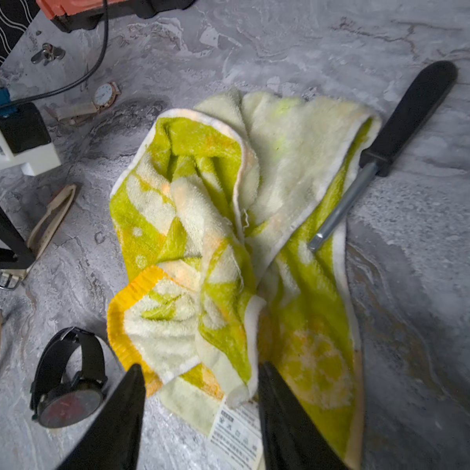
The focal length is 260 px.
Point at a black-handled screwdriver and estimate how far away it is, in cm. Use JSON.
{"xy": [407, 122], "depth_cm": 16.7}
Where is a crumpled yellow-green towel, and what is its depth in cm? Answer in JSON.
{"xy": [224, 228], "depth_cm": 16.6}
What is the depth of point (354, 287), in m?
0.162
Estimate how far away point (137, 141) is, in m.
0.280
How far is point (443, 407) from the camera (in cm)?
12.9
